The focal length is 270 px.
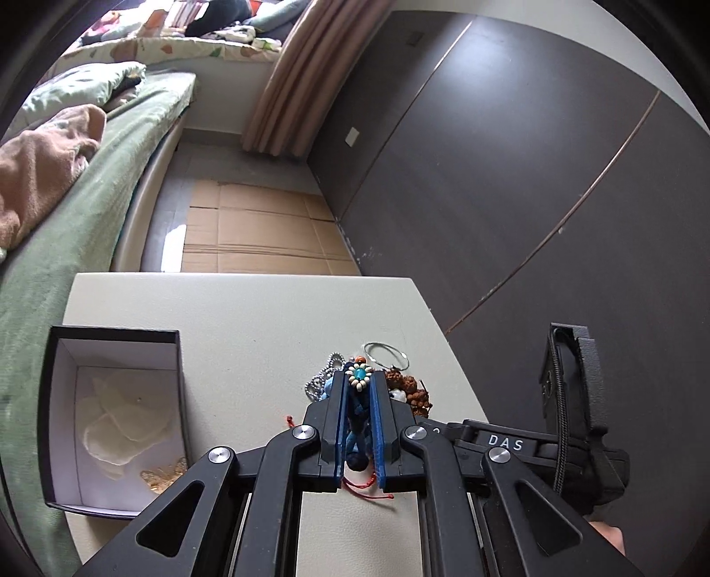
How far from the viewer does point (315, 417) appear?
0.088 meters

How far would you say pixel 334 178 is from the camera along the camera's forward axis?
1.268 meters

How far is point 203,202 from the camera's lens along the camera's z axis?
36.57 inches

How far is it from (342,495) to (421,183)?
2.872 ft

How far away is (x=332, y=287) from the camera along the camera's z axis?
318 millimetres

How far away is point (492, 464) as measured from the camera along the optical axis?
0.197ft

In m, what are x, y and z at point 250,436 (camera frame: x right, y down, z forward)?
(-0.081, 0.096, 0.180)

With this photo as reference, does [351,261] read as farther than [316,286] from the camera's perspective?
Yes

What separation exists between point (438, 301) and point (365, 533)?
69.4 centimetres

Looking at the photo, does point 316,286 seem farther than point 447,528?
Yes

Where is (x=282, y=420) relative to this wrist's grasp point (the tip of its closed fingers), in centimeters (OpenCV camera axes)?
(-5.9, 5.4, 7.0)

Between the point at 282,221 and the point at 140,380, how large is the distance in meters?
1.029

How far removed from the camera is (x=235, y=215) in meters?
0.972

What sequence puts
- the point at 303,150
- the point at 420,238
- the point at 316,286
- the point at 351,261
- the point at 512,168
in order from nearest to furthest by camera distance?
the point at 316,286 < the point at 512,168 < the point at 420,238 < the point at 351,261 < the point at 303,150

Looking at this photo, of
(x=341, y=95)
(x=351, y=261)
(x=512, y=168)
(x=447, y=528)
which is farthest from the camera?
(x=341, y=95)

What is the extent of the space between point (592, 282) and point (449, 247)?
41.9 centimetres

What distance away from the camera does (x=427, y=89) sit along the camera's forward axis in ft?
2.428

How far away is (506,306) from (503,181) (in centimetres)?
32.7

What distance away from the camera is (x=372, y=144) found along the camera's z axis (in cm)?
101.0

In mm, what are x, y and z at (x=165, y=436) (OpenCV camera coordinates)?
(-135, 90, 142)

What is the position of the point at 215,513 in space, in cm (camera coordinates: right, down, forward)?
(-3.3, 4.8, 4.4)

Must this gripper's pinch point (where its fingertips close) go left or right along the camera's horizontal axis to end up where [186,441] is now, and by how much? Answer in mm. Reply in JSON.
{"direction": "left", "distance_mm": 101}

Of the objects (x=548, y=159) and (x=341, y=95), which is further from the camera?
(x=341, y=95)

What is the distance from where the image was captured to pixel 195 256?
30.09 inches

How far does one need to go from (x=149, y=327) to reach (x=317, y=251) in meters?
0.904

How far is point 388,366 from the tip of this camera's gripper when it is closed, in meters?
0.159

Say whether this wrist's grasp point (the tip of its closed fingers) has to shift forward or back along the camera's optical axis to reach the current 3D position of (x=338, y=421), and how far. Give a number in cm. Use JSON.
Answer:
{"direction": "back", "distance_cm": 4.7}
